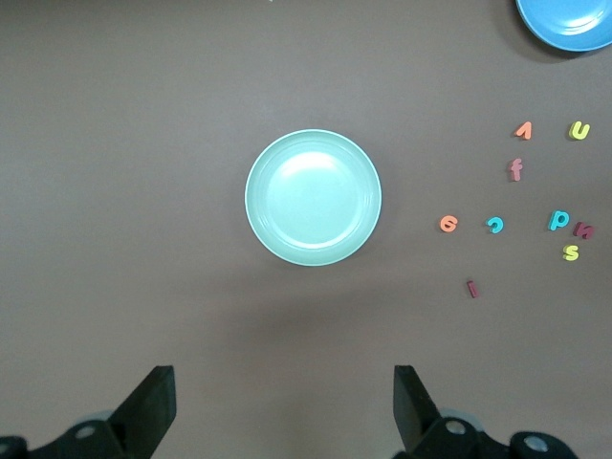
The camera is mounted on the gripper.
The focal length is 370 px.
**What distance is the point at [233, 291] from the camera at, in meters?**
Around 0.58 meters.

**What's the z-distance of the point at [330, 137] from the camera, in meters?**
Roughly 0.53 meters from the viewpoint.

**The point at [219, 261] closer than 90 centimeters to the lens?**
yes

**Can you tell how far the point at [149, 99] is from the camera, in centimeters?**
Looks like 54 centimeters.

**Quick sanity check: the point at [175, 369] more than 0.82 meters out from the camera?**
no

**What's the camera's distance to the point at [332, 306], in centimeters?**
59 centimeters.

